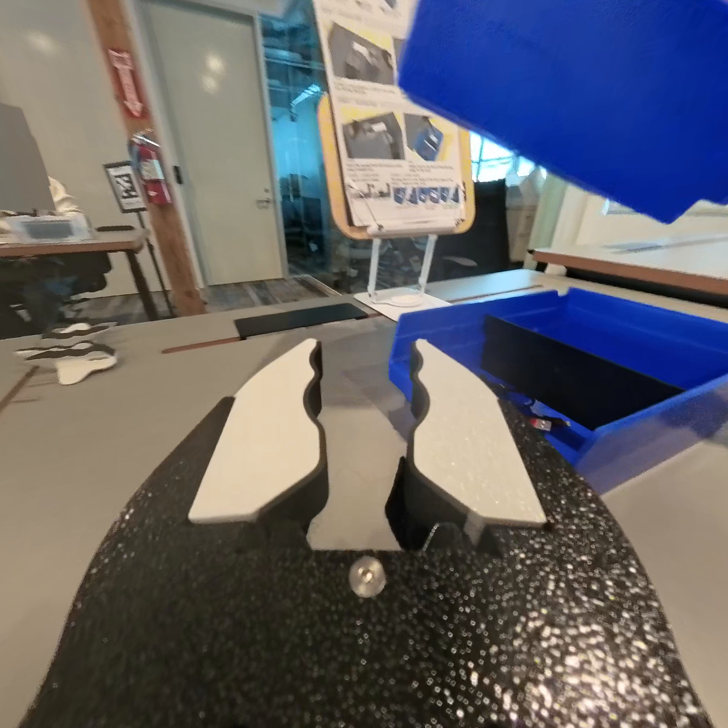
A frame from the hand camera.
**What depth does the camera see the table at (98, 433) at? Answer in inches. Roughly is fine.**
12 inches

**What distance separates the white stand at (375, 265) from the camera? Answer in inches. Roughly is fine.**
25 inches

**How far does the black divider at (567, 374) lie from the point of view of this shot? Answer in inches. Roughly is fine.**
12 inches

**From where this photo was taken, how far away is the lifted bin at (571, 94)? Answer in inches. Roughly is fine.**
9 inches

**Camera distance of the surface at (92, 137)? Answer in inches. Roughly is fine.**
105 inches

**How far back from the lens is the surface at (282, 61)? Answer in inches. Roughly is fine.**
125 inches

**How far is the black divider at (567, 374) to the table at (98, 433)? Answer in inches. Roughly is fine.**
19 inches

